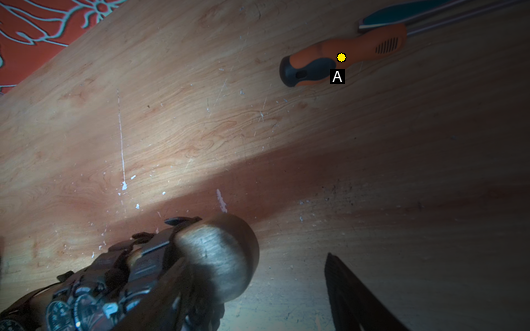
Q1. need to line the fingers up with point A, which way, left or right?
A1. right

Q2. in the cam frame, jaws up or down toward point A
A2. up

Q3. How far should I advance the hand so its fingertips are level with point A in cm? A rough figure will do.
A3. 13 centimeters

